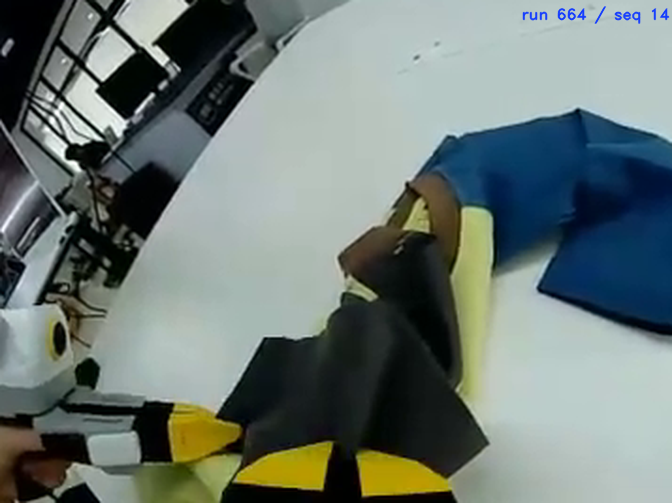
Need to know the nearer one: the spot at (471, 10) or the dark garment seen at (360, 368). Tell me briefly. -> The dark garment seen at (360, 368) is nearer.
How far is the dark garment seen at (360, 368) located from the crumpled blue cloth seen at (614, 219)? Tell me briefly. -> About 16.8 centimeters.
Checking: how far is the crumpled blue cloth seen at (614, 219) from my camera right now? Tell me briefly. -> Its depth is about 18.2 centimeters.
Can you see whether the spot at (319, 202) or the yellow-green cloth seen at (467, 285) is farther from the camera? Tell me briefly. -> I'd go with the spot at (319, 202).
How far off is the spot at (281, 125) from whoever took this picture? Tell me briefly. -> About 57.7 centimeters from the camera.
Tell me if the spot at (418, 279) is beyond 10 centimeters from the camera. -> Yes
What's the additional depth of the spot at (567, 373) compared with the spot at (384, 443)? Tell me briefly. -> It's 4.6 centimeters deeper.
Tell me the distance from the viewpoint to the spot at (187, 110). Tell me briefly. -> I'd estimate 202.7 centimeters.
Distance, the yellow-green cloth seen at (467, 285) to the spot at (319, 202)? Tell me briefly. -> They're about 20.3 centimeters apart.
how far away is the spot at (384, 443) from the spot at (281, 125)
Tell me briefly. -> The distance is about 53.6 centimeters.
